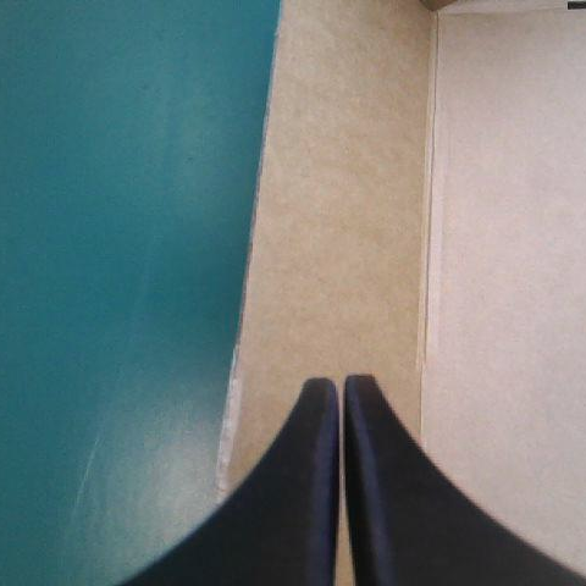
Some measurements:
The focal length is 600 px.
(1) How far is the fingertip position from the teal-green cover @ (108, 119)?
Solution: I estimate 25.5 centimetres.
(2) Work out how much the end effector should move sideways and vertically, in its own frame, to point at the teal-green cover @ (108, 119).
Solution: It's 11.8 centimetres left and 3.0 centimetres up.
